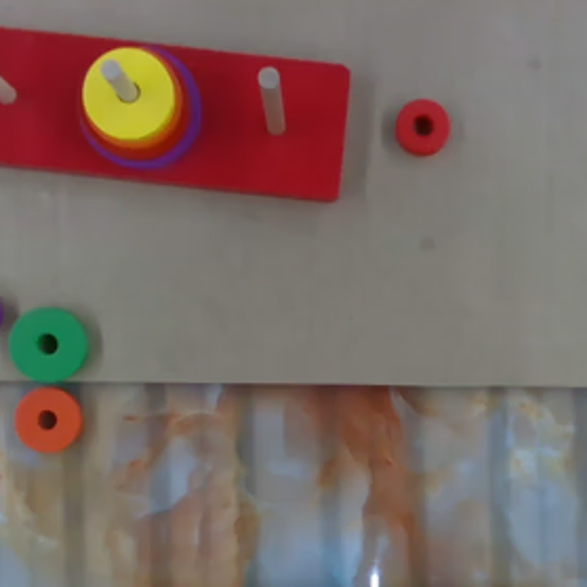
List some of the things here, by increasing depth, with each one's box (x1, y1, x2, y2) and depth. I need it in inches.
yellow ring: [82, 48, 179, 147], 15.2 in
green ring: [8, 307, 88, 383], 16.7 in
red ring: [396, 99, 450, 158], 16.9 in
orange ring: [15, 387, 84, 454], 17.3 in

